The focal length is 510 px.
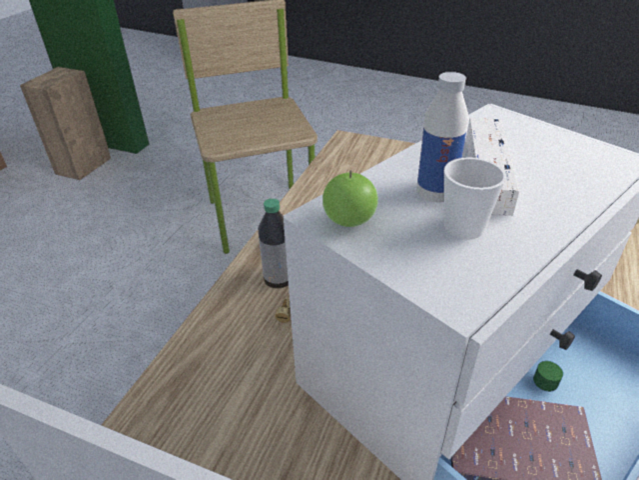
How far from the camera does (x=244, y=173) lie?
2611mm

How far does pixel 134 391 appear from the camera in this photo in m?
0.869

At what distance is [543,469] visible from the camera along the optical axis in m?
0.724

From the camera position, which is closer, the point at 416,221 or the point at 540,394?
the point at 416,221

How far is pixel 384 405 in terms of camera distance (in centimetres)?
68.2

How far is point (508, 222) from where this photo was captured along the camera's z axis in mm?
642

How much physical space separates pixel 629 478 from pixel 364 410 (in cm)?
34.1

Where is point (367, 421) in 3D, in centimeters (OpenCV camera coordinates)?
(7.0, 26.1, 74.0)

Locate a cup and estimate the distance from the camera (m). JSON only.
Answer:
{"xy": [470, 201], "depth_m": 0.574}

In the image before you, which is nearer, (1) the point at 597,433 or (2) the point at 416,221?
(2) the point at 416,221

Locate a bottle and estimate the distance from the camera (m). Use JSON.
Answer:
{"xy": [442, 136], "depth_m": 0.620}

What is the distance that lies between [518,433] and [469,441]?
76mm

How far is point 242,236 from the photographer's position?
2210 millimetres

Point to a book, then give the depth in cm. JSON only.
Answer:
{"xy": [529, 444], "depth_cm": 75.4}

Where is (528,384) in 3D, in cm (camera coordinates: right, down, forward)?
(34.8, 24.0, 85.6)

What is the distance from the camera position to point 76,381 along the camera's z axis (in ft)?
5.394

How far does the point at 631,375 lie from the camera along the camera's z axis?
86.6cm

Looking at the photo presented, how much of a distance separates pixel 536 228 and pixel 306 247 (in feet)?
0.936

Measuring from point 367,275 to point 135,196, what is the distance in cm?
212.4

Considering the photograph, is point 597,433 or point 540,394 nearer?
point 597,433
